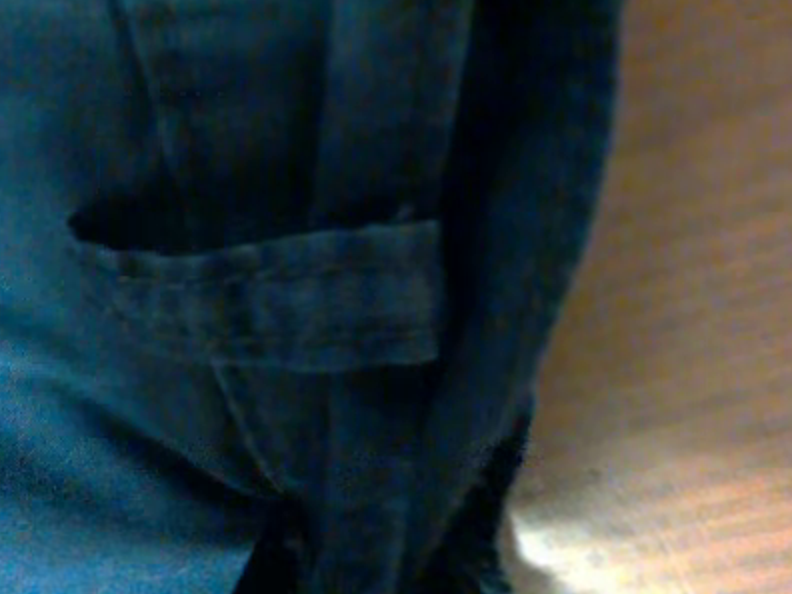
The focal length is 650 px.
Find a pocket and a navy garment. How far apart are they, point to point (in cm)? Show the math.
Pocket: pixel (319, 303), depth ~ 8.2 cm
Navy garment: pixel (155, 203), depth ~ 8.5 cm
Gap across the image ~ 2.5 cm
Depth gap = 8.5 - 8.2 = 0.3 cm
Distance = sqrt(gap across the image**2 + depth gap**2) = sqrt(2.5**2 + 0.3**2) = 2.5 cm
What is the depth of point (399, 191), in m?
0.079
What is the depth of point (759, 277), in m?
0.084
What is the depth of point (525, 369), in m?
0.082
